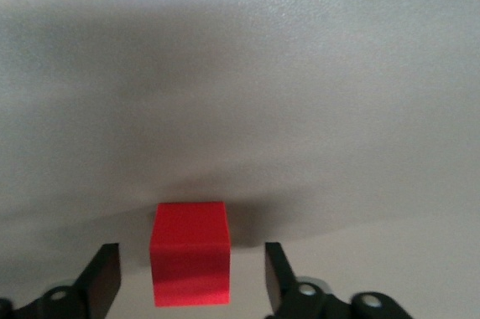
Question: on the wrist cam picture how far up or down is the red cube near x=190, y=253 from where the fingers aim
Answer: Offset is 1.2 cm up.

Question: the depth at the red cube near x=190, y=253?
Answer: It's about 14.1 cm away.

